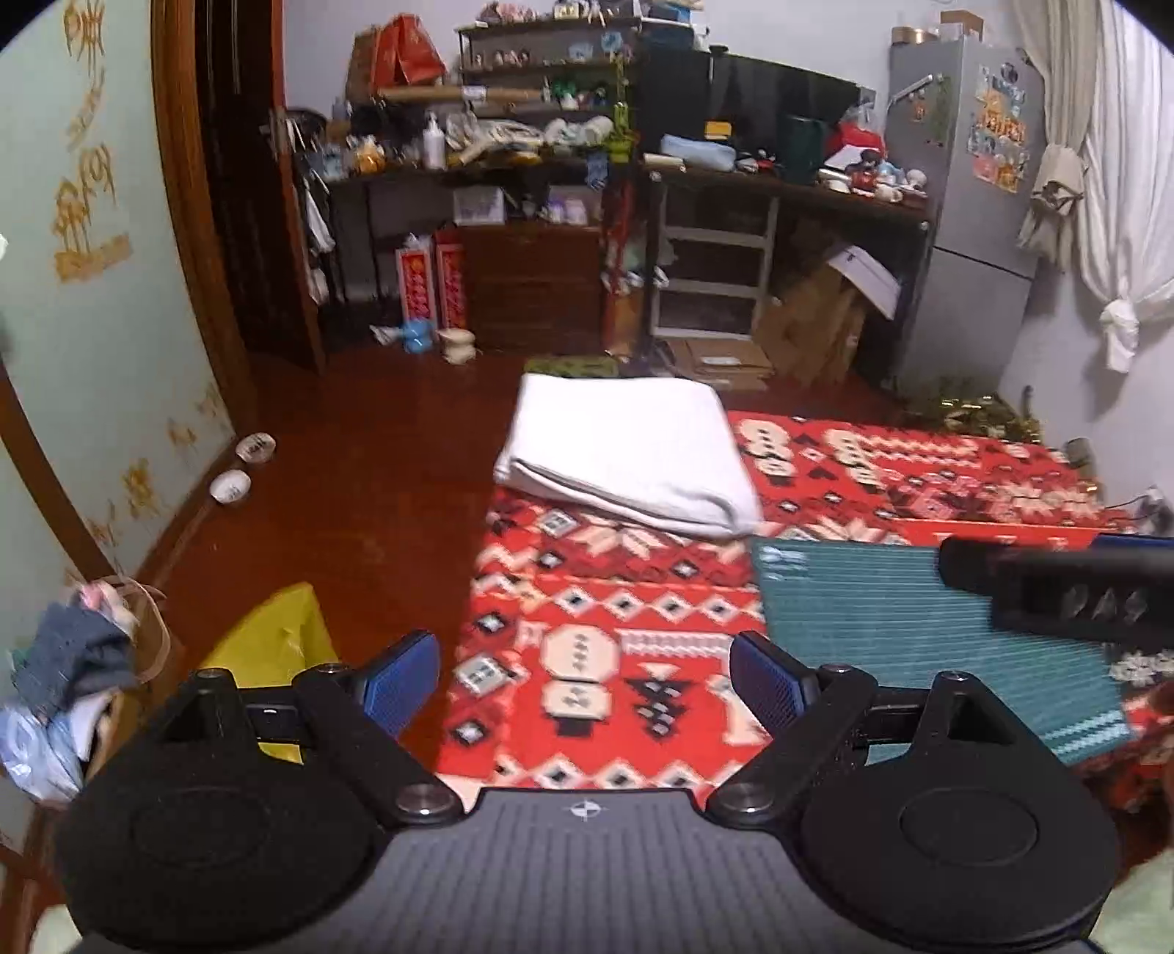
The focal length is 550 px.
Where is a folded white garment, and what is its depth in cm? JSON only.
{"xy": [630, 453], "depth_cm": 58.9}
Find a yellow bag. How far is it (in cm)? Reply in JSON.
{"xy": [271, 630], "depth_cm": 79.8}
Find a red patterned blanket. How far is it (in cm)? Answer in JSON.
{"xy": [587, 586], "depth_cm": 49.5}
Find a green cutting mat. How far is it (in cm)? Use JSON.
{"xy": [866, 609], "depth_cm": 47.7}
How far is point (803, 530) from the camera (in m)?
0.565
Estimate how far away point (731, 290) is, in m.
1.978
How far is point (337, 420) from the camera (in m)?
1.618
